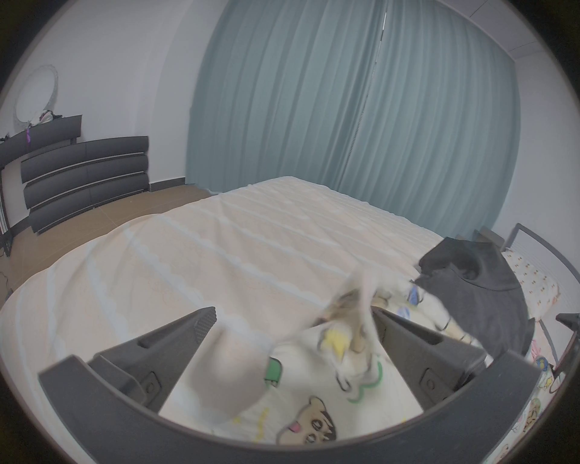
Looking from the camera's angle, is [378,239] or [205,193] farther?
[205,193]

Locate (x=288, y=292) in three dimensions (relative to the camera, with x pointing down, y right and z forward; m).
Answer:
(0.071, -0.001, 0.176)

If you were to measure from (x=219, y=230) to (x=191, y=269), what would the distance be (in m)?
0.100

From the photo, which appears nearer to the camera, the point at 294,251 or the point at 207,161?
the point at 294,251

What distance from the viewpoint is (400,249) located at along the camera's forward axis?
369 mm

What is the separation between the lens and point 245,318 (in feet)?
0.439

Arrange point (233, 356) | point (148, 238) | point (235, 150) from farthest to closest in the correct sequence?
point (235, 150), point (148, 238), point (233, 356)

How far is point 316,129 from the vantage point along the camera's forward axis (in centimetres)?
106.6

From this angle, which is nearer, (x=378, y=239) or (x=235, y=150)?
(x=378, y=239)

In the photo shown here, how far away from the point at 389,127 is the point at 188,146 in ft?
6.336

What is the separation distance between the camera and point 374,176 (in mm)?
1073

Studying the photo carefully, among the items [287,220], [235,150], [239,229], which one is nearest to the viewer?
[239,229]

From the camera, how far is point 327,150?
1.109m

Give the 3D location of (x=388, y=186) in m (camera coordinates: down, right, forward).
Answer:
(-0.347, 0.778, 1.068)

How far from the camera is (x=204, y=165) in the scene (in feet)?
4.851

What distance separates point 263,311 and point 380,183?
1.272m

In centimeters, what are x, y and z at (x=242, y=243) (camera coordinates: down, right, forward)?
(1.9, -7.2, 23.8)

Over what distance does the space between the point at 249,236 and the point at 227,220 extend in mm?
64

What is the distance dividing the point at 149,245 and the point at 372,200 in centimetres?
132.6

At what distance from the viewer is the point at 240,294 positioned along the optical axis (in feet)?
0.516

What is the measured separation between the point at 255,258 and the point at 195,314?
0.142m

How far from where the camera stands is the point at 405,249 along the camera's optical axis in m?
0.380

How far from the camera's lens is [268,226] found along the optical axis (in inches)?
12.18
